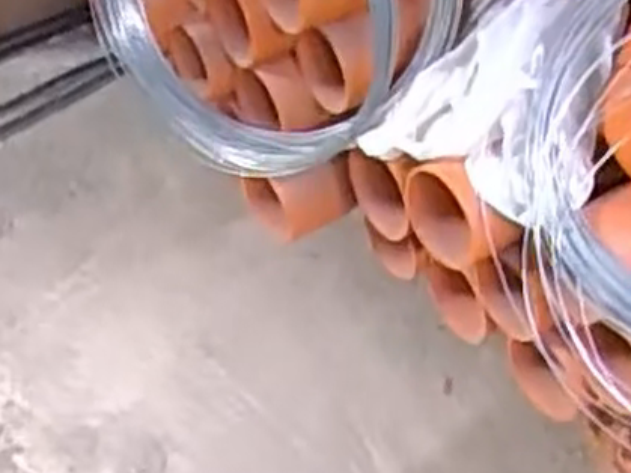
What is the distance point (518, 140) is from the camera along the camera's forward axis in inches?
40.92

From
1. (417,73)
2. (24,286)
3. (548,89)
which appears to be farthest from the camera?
(24,286)

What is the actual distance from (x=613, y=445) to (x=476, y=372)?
440 millimetres

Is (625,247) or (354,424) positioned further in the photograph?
(354,424)

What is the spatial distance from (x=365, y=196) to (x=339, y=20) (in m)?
0.20

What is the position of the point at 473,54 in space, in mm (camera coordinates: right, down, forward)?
(161, -185, 1070)

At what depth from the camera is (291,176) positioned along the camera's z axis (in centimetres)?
121.8

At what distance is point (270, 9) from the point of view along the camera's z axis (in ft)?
3.90

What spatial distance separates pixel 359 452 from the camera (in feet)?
4.70

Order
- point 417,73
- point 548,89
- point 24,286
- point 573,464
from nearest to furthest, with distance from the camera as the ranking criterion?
point 548,89
point 417,73
point 573,464
point 24,286

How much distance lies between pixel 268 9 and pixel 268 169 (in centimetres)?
17.9

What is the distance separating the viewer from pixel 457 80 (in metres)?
1.07

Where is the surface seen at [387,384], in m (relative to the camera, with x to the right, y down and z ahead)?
(0.103, 0.210, 1.501)

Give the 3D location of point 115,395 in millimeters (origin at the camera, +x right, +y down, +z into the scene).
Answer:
(-272, 216, 1464)

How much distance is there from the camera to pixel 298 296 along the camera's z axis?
1.56 meters

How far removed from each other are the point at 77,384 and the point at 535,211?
74.1cm

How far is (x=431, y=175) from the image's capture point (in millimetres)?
1077

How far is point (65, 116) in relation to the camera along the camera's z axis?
1.80 m

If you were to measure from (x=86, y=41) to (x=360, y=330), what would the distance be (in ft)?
2.35

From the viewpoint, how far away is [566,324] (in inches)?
42.04

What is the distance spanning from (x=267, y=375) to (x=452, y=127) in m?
0.56

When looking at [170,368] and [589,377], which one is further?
[170,368]
